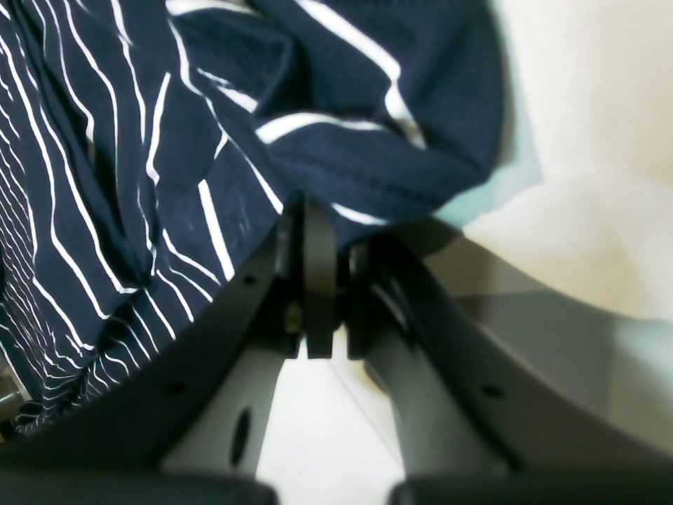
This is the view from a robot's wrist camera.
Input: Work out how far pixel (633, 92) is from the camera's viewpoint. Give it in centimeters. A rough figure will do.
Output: around 7cm
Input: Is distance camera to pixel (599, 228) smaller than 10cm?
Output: yep
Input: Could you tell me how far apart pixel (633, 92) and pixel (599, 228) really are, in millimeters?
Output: around 26mm
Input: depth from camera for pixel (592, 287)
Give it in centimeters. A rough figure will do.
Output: around 8cm
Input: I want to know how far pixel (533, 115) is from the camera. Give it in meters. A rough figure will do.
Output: around 0.08m
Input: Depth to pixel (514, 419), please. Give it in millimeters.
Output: around 53mm
